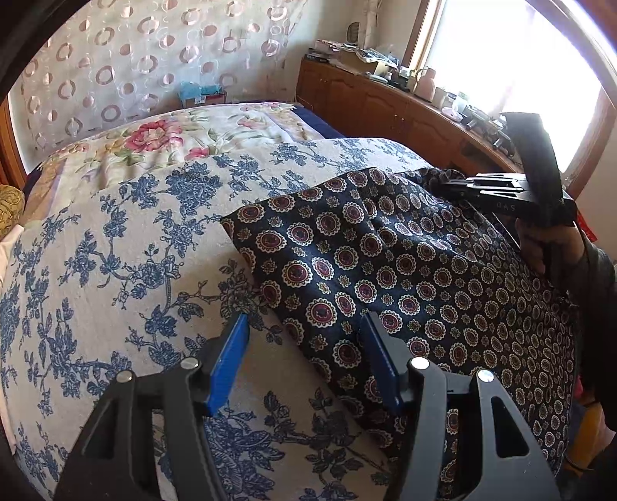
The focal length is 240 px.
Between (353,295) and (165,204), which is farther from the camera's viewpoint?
(165,204)

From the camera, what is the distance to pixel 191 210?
6.50 inches

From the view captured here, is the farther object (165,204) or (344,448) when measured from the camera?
(165,204)

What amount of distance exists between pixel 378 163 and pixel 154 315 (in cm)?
28.0

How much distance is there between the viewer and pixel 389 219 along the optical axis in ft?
0.551

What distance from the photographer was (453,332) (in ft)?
0.425

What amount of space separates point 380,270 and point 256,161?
0.526 feet

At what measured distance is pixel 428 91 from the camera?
104.5cm

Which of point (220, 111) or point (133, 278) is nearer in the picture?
point (133, 278)

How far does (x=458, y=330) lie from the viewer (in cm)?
13.1

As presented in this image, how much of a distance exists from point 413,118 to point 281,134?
75.1 centimetres

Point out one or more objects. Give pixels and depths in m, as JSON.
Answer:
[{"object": "pink-flowered quilt", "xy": [174, 135], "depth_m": 0.710}, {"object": "wooden cabinet", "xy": [386, 104], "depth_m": 1.125}, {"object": "blue-flowered bedspread", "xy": [116, 251], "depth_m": 0.130}]

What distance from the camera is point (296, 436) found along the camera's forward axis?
0.090 metres

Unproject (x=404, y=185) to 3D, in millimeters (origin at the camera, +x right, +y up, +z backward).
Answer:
(85, 61, -185)

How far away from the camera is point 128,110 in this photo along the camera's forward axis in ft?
3.453

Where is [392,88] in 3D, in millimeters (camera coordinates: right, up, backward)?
(520, 1015, -1098)

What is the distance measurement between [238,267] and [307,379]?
0.078 metres

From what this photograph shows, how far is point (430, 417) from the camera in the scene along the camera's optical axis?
4.7 centimetres
